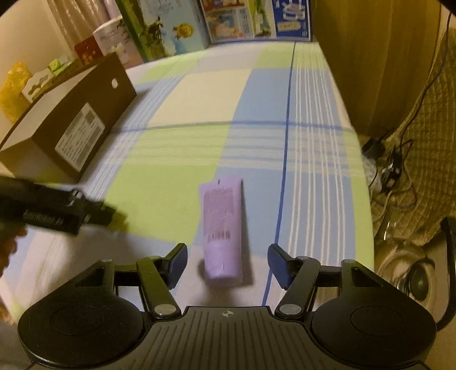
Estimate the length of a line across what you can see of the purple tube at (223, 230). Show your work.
Physical size ≈ 2.9 cm
Edges: (203, 230), (242, 230)
Apparent size = 242 - 203 = 39 px
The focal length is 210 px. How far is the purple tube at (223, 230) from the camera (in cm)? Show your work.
Distance = focal length * physical size / apparent size = 210 * 2.9 / 39 = 15.6 cm
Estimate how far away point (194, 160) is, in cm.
25.3
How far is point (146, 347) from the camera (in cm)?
4.0
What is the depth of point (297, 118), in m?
0.259
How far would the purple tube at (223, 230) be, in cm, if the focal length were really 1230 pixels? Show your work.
Distance = focal length * physical size / apparent size = 1230 * 2.9 / 39 = 91.5 cm
